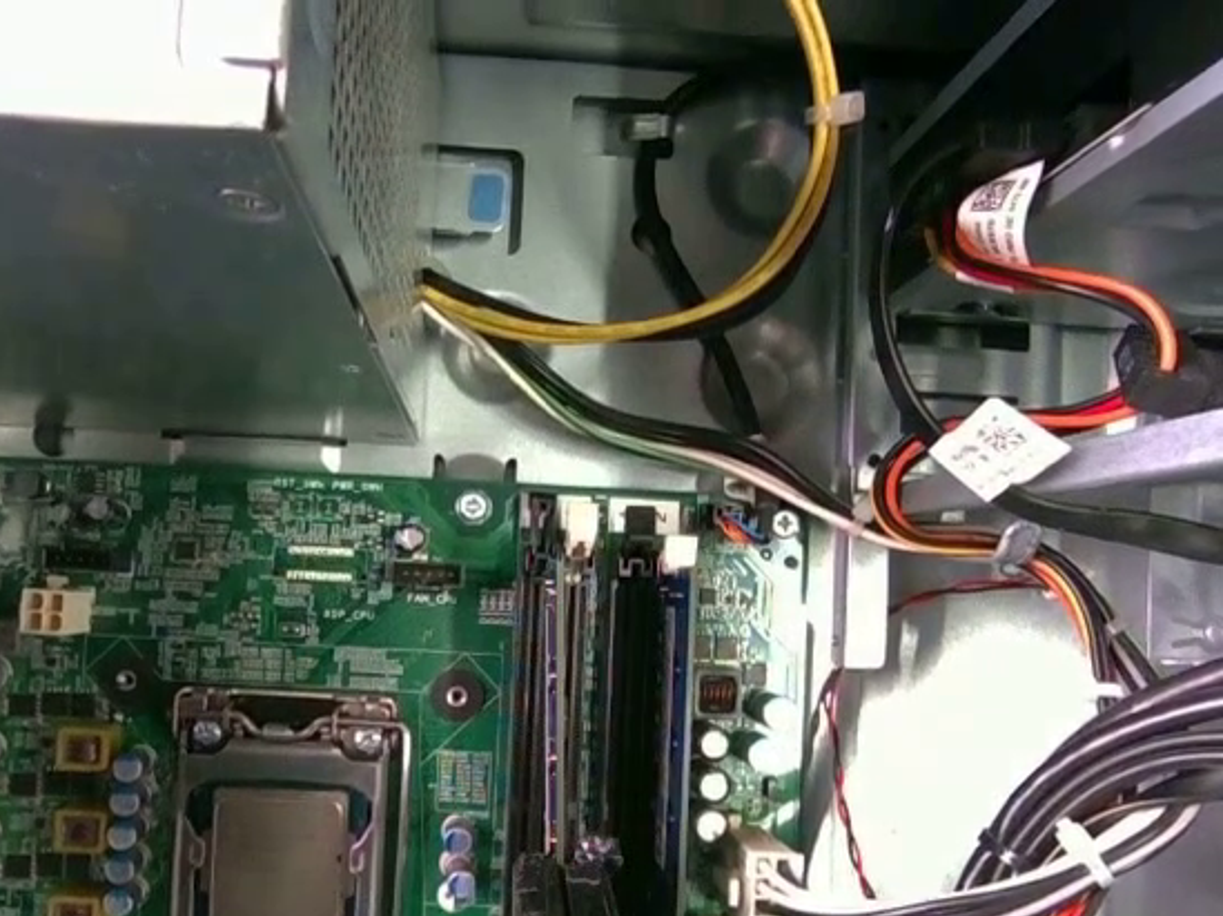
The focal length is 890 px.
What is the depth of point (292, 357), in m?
0.13
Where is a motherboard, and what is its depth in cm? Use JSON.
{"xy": [165, 736], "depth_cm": 19.9}
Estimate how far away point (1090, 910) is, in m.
0.15
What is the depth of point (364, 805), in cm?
19.6
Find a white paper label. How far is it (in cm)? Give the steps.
Position in the image: (996, 451)
Edges: (967, 418), (1028, 479)
Span in pixels = √((1028 - 967)² + (479 - 418)²) = 86 px
True span ≈ 1.4 cm
Distance from the camera = focal length · true span / span in pixels = 890 · 1.4 / 86 = 14.5 cm
